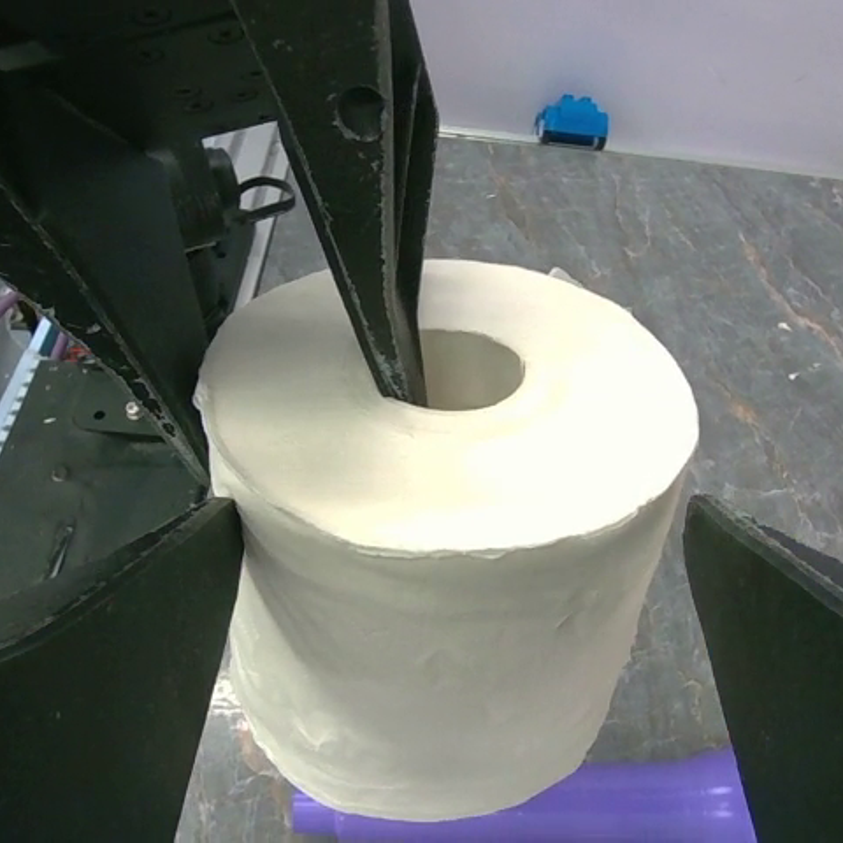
What's the distance from the claw tips to the roll at pixel [455, 522]? -> Around 1.6 cm to the roll at pixel [455, 522].
